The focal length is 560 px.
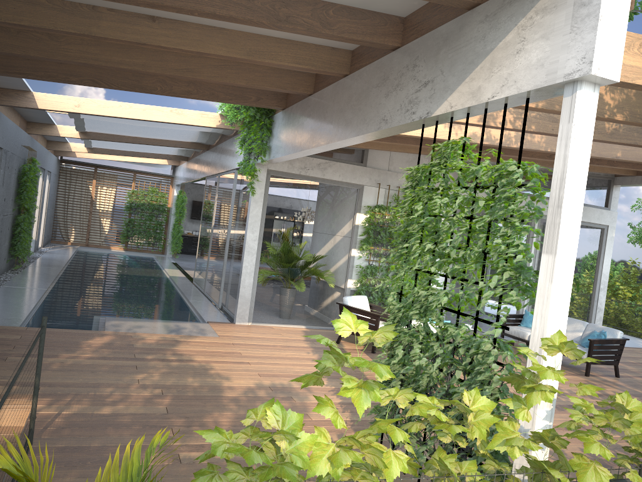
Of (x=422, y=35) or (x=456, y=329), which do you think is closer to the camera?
(x=456, y=329)

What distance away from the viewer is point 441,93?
4.07 meters

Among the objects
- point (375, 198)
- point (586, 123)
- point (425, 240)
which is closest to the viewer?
point (586, 123)

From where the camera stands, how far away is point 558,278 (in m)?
2.92

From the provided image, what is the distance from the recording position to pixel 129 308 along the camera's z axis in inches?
393

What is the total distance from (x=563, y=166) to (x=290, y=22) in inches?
100

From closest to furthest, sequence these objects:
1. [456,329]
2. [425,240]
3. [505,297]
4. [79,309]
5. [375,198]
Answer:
[505,297] < [456,329] < [425,240] < [79,309] < [375,198]

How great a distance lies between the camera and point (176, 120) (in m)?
10.0

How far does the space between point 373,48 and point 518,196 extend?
2.67 meters

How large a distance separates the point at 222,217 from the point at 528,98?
28.9 feet

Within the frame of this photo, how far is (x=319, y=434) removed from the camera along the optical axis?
1.87 metres

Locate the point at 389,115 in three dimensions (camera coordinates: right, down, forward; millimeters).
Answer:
(591, -1087, 4832)

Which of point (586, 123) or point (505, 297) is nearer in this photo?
point (586, 123)

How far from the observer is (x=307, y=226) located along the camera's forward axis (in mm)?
9728

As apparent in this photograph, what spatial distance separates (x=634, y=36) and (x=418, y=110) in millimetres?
1770

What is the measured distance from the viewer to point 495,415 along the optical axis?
7.98 ft

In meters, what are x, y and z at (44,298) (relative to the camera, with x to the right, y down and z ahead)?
(-4.92, 1.02, 9.89)

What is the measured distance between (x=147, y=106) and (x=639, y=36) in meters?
7.85

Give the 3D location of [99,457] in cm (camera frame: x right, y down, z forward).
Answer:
(-153, 150, 385)

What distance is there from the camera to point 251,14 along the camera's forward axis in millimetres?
4344

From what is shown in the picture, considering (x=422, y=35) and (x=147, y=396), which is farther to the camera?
(x=147, y=396)

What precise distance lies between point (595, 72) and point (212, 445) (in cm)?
251

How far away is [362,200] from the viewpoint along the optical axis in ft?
32.9
